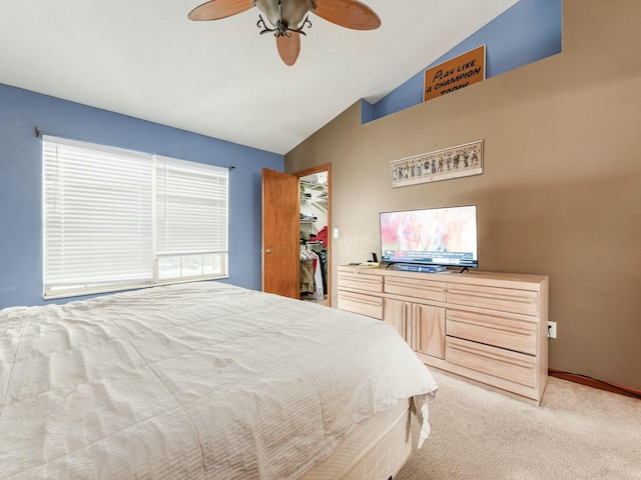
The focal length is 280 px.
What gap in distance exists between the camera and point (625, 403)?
72.4 inches

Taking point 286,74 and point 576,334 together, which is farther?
point 286,74

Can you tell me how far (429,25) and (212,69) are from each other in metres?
2.00

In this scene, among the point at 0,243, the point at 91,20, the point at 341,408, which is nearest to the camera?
the point at 341,408

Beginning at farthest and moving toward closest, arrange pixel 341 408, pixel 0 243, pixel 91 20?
pixel 0 243
pixel 91 20
pixel 341 408

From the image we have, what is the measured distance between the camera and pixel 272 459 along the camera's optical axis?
0.73 meters

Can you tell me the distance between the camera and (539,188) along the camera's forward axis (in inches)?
88.9

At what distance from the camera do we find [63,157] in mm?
2637

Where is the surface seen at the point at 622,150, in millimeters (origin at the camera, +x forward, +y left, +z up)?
(1940, -2084, 619)

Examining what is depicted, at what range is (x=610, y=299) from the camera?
1993mm

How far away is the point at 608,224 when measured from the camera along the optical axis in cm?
199

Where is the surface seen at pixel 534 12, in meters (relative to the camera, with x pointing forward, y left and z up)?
(2.40, -1.83, 1.95)

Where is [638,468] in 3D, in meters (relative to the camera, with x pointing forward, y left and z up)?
(1.33, -1.51, -1.08)

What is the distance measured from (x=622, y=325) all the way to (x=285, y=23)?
2923mm

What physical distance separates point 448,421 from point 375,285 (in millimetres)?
1256

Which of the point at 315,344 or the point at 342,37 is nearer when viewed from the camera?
the point at 315,344

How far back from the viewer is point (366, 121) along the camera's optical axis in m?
3.52

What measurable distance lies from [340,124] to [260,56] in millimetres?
1445

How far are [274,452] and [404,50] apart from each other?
3.31m

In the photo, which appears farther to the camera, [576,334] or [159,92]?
[159,92]

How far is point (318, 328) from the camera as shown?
122 cm

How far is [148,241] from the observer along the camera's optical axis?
3150 millimetres

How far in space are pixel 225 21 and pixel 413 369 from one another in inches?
105
